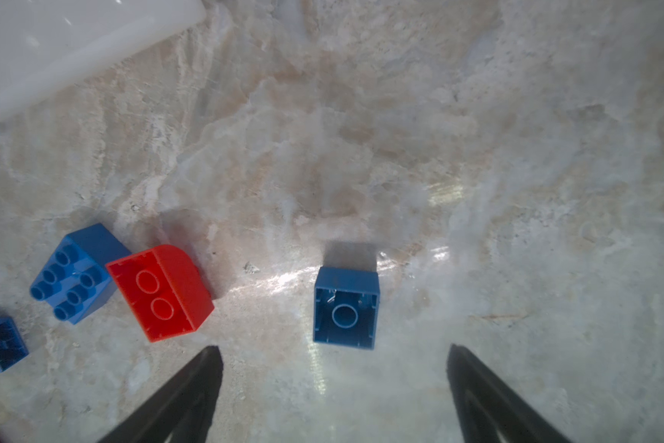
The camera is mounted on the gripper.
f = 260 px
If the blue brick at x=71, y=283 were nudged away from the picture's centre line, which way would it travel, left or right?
left
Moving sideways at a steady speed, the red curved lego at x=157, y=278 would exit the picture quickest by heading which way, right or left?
left
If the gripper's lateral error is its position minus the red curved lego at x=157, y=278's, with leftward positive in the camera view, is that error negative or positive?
negative
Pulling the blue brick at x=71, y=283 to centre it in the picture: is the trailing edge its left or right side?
left
